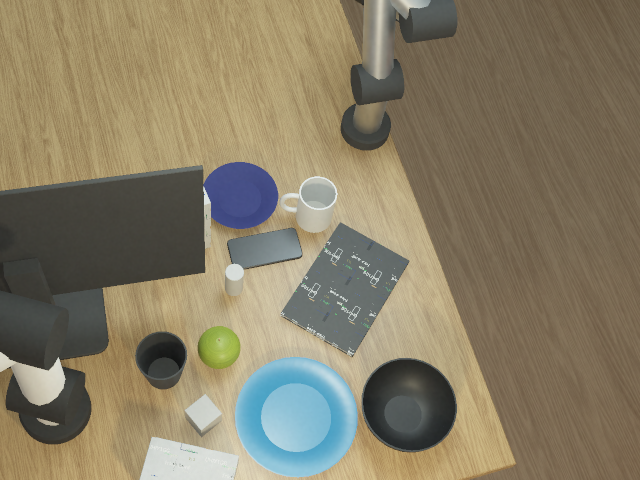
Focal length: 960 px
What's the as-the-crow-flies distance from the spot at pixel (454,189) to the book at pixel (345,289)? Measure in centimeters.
121 cm.

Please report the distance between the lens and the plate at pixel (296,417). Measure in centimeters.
178 cm.

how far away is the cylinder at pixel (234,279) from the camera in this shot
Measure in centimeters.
181 cm.

